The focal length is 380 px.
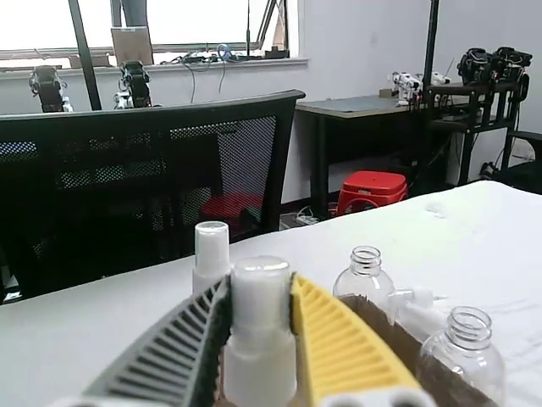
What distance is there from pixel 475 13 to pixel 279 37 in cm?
118.8

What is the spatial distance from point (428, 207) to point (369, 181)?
48.62 inches

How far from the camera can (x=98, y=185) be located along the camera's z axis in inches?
21.00

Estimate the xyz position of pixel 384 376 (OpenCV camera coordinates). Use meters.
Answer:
(0.025, 0.038, 0.085)

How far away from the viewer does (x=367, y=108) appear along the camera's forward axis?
190.4 centimetres

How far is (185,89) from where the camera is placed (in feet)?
6.83

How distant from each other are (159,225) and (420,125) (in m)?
2.00

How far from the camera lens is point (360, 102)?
215.8 centimetres

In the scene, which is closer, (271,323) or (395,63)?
(271,323)

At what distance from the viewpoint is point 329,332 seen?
10.1cm

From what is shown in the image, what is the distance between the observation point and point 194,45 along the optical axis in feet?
6.84

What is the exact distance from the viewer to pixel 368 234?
0.51 metres

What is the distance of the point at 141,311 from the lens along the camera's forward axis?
1.317ft

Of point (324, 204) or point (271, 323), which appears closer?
point (271, 323)

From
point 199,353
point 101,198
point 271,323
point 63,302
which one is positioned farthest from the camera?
point 101,198

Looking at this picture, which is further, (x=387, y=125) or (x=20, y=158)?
(x=387, y=125)

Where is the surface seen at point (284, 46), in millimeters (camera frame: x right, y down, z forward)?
(82, -926, 2230)

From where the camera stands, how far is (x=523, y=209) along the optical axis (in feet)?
1.76

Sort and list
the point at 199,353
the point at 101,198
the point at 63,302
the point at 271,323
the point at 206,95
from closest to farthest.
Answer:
the point at 199,353 < the point at 271,323 < the point at 63,302 < the point at 101,198 < the point at 206,95

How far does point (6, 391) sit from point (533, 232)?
57.7 centimetres

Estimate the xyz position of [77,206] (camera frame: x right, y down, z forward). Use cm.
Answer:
(-27.2, 0.1, 53.9)

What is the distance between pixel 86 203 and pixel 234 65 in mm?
1733

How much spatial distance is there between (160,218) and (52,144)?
180 millimetres
